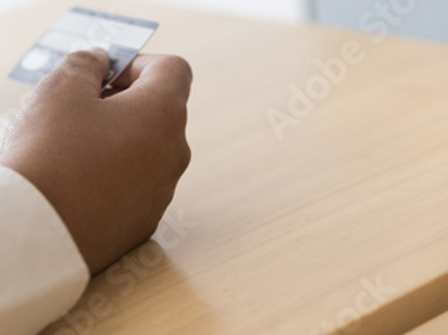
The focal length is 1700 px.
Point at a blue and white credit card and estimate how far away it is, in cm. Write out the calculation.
Position in the image: (85, 39)
Edges: (10, 74), (158, 24)
Span in pixels = √((158 - 10)² + (74 - 24)²) = 156 px
Actual span ≈ 8.7 cm
Distance from the camera = focal length · actual span / span in pixels = 1700 · 8.7 / 156 = 94.8 cm
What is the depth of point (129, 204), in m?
0.802
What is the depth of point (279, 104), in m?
0.977
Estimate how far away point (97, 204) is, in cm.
78.9
